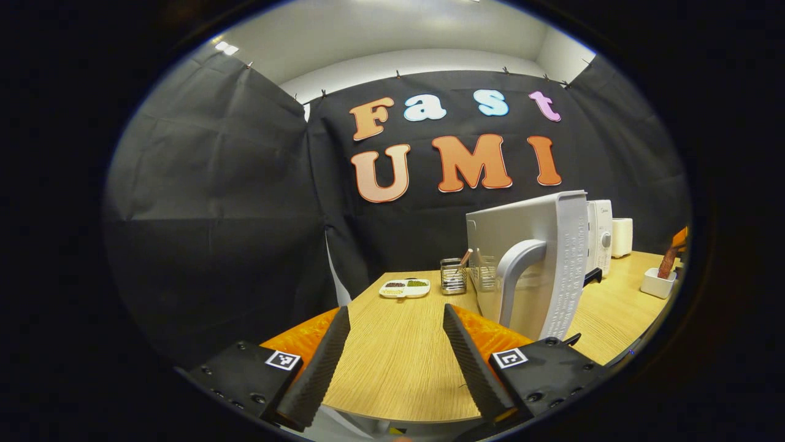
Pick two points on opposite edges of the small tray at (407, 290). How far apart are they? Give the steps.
Actual span ≈ 16.4 cm
Edge pixels: (379, 289), (430, 287)
Span in the image = √((430 − 379)² + (289 − 287)²) = 51 px
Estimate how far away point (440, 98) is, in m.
0.872
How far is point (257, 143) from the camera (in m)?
0.641
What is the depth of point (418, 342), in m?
0.295
